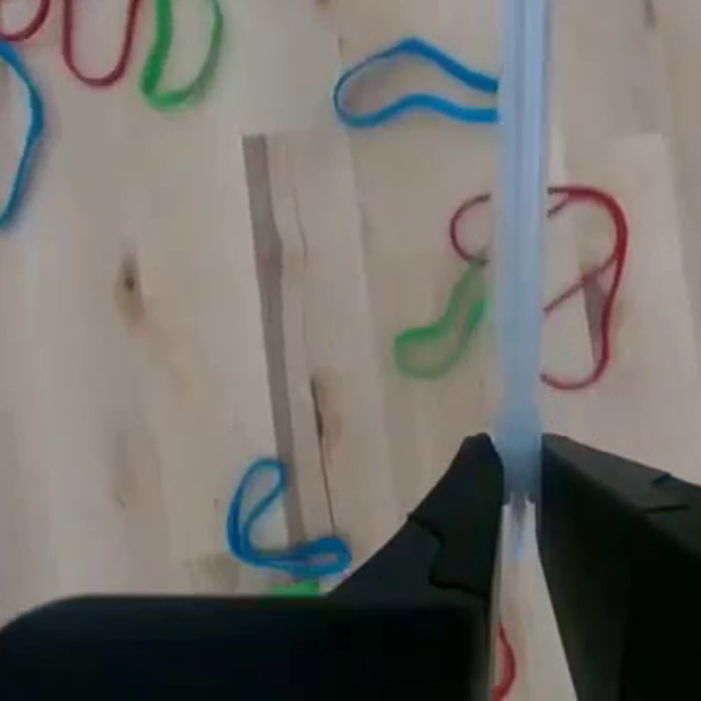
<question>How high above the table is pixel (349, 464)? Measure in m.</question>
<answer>0.000</answer>
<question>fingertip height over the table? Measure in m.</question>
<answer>0.146</answer>
